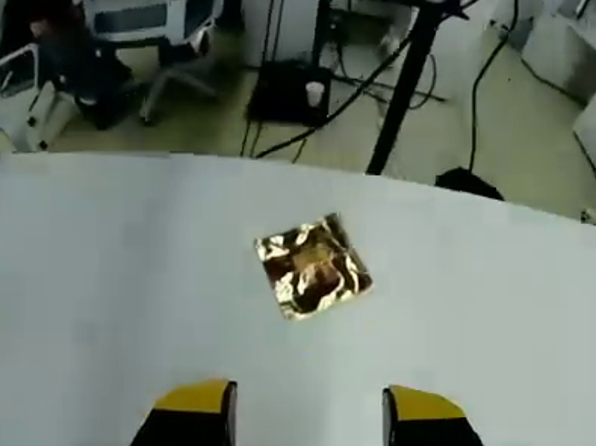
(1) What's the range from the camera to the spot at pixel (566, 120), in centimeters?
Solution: around 189.7 centimeters
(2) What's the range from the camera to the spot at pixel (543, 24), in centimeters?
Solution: around 184.6 centimeters
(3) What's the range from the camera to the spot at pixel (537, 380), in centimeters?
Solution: around 17.3 centimeters
